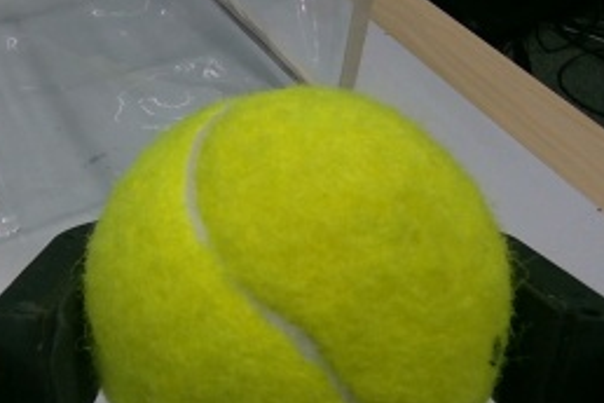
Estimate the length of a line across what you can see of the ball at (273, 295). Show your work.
Actual size ≈ 5.9 cm
Edge pixels: (85, 295), (511, 295)
Size in the image = 511 − 85 = 426 px
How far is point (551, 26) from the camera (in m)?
1.582
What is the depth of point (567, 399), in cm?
7.2
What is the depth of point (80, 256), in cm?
8.5
